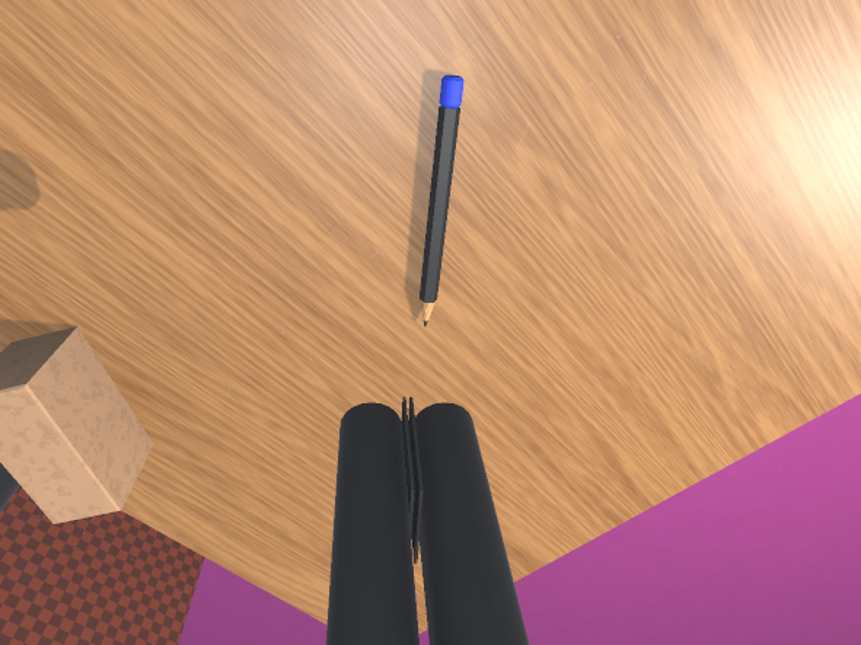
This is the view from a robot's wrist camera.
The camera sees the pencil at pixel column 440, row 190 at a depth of 19.1cm.
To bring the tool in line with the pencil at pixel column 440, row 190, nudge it right.
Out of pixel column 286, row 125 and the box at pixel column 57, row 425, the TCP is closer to pixel column 286, row 125.
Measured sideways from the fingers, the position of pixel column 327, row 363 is 2.6cm left.
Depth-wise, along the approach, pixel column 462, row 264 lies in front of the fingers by 10.6cm.
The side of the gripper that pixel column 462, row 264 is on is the right.
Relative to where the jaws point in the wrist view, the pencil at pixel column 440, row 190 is 2.2cm up.
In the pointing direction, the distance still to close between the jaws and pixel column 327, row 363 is 10.7cm.
